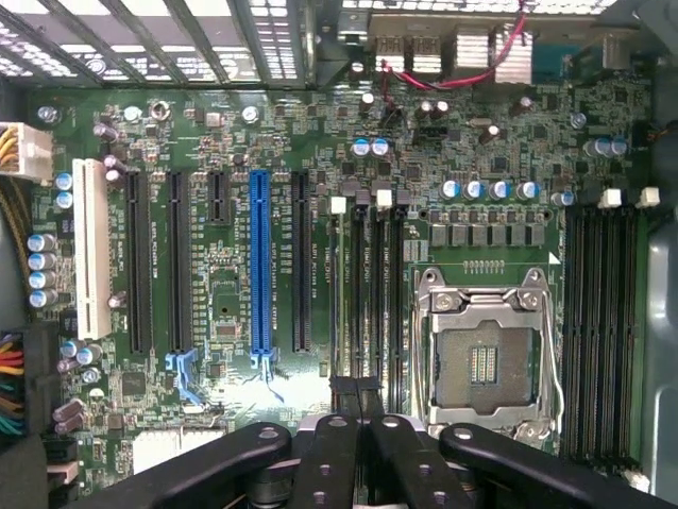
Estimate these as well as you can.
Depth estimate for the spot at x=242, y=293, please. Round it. ~22 centimeters.
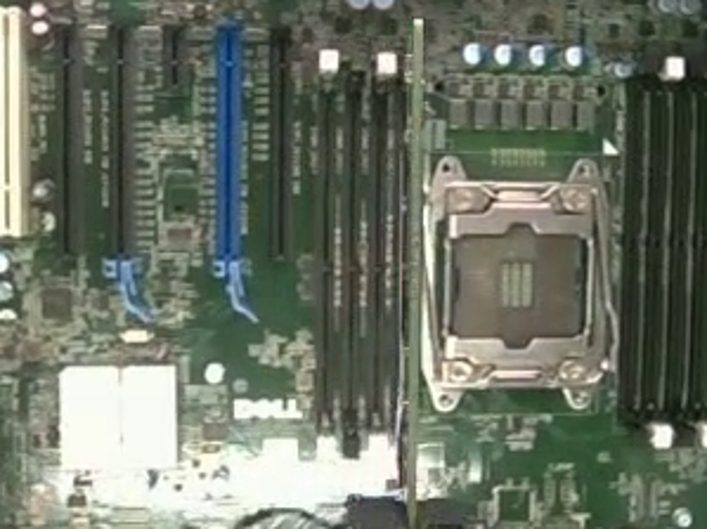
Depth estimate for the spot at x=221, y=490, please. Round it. ~38 centimeters.
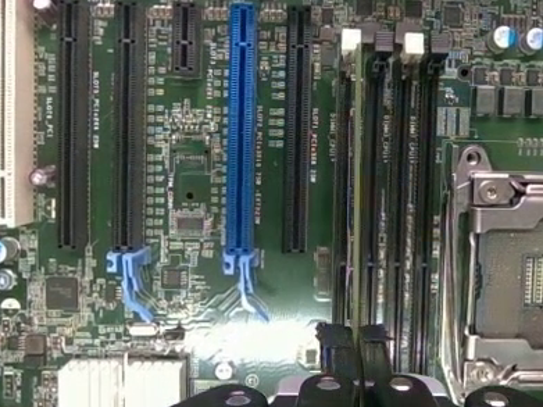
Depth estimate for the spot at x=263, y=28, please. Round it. ~20 centimeters.
